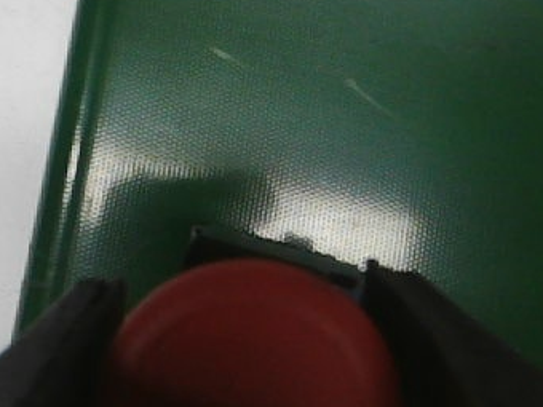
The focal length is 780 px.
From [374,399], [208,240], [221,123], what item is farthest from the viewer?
[221,123]

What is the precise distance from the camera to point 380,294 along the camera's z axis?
12.2 cm

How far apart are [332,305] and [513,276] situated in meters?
0.09

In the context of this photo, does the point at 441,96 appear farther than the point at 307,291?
Yes

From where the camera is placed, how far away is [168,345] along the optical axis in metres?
0.10

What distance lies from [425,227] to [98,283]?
9.0cm

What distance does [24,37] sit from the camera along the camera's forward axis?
0.24m

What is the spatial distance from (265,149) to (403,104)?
3.4 centimetres

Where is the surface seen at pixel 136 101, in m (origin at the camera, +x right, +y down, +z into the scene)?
(-0.031, -0.024, 0.179)

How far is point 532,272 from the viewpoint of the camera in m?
0.19

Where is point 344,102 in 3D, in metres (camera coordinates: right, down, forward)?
(0.017, -0.023, 0.183)

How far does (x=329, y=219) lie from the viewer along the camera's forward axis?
18.2cm

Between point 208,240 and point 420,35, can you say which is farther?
point 420,35

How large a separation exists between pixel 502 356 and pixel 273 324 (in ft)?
0.09

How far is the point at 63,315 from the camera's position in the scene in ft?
0.35

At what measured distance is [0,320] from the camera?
245 mm

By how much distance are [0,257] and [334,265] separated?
12.0 centimetres

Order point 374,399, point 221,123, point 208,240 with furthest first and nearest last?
point 221,123
point 208,240
point 374,399

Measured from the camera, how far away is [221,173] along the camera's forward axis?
0.18 metres

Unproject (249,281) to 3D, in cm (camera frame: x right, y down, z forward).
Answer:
(-0.3, 1.0, 10.7)

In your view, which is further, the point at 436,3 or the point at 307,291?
the point at 436,3

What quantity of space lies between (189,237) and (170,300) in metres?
0.07

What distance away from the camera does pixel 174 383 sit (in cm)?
10.1
